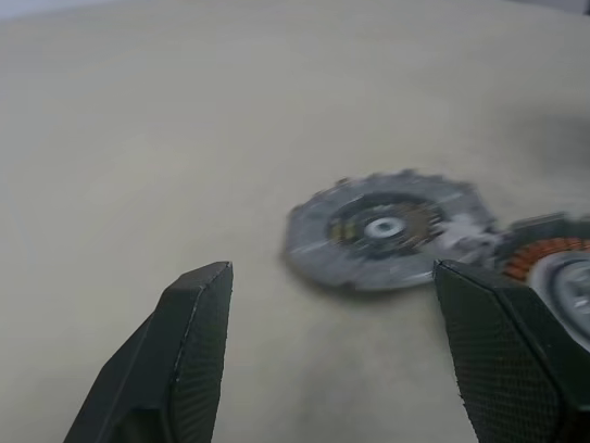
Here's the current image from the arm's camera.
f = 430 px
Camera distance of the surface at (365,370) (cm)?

15.5

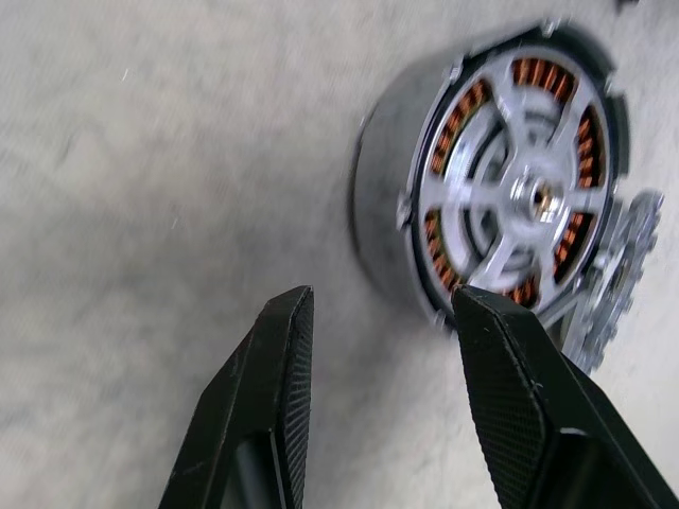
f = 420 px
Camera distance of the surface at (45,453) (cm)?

9.4

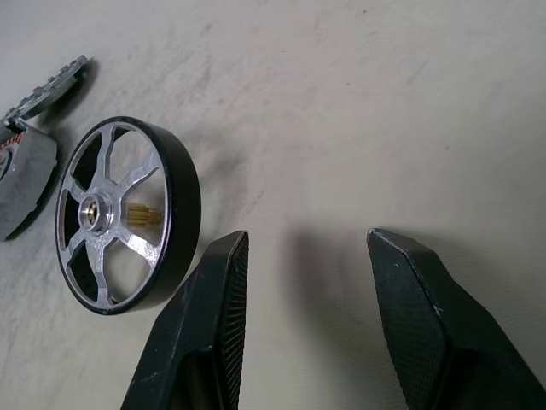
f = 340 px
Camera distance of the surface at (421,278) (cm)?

7.0

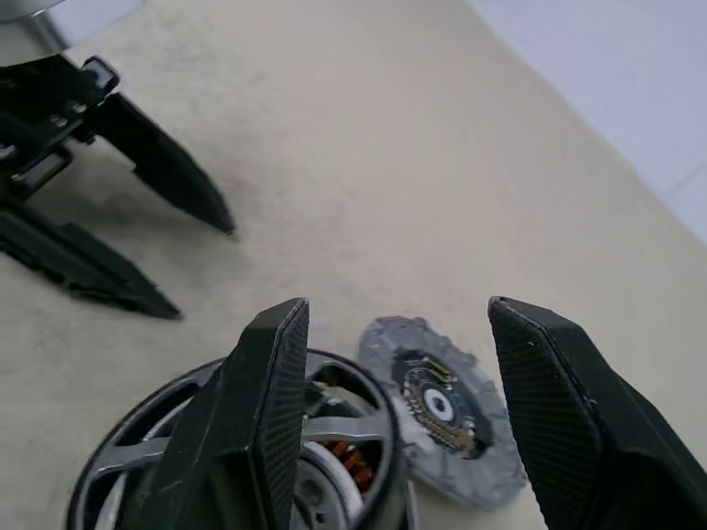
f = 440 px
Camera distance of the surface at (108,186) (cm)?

20.6

